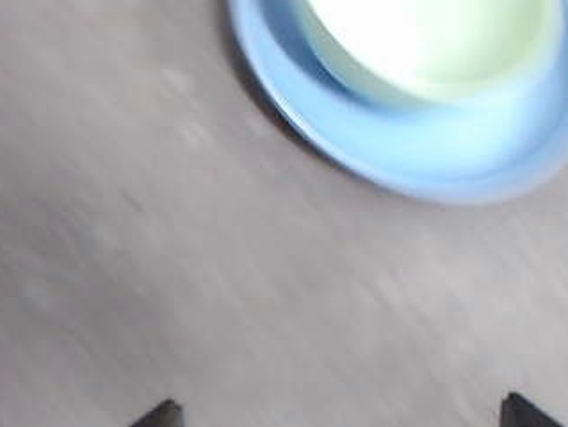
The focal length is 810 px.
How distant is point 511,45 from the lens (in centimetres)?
41.1

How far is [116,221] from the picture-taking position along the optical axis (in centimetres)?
35.6

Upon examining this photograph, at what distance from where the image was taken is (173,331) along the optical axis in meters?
0.345

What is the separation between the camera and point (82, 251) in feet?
1.137

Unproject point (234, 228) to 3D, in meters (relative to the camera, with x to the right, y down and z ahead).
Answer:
(-0.023, 0.007, 0.371)

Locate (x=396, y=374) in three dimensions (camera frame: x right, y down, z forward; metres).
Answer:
(0.051, 0.074, 0.367)

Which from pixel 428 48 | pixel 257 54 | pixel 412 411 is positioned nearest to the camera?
pixel 412 411

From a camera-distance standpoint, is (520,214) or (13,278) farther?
(520,214)

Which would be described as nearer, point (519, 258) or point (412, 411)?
point (412, 411)

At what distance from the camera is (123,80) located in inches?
15.12

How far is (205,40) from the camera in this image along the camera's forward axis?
40.7 centimetres

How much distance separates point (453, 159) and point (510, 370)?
11.2cm

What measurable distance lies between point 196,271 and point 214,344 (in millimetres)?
33

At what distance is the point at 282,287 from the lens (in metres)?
0.367

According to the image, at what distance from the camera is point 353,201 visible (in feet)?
1.299

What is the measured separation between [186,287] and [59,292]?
0.051 m

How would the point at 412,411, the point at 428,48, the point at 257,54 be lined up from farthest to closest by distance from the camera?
the point at 428,48, the point at 257,54, the point at 412,411

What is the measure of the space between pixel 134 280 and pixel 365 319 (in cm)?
10.6

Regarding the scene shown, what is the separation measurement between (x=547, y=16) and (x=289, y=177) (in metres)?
0.154

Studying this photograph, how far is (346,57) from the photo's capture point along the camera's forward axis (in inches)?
14.48

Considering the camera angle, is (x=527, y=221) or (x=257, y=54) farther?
(x=527, y=221)

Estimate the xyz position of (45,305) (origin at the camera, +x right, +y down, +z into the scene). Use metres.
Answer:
(-0.096, 0.037, 0.334)

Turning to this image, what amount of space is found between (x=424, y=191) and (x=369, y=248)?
0.039 m
